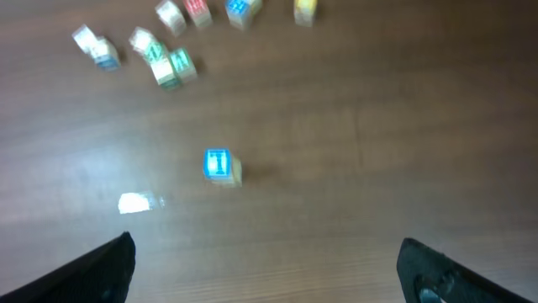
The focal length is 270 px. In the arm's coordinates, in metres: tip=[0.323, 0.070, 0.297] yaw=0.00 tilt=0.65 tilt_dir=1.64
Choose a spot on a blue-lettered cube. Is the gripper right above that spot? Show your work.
Blue-lettered cube: at (221, 164)
Going straight down, the gripper lands at: (279, 222)
Error right in the image ≈ -0.068 m
Error up in the image ≈ 0.070 m
Image right, in the arm's axes = (cos(yaw), sin(yaw)) = (cos(0.00), sin(0.00)) = (1.000, 0.000)
Image up, in the arm's axes = (-sin(yaw), cos(yaw)) = (0.000, 1.000)
Move = error right × image right + error up × image up = -0.068 × (1.000, 0.000) + 0.070 × (0.000, 1.000) = (-0.068, 0.070) m
Goal = tip + move = (0.323, 0.070) + (-0.068, 0.070) = (0.255, 0.140) m
Distance to move = √((-0.068)² + 0.070²) = 0.098 m
Lined up (within 0.02 m)? 0.098 ≥ 0.02, so no
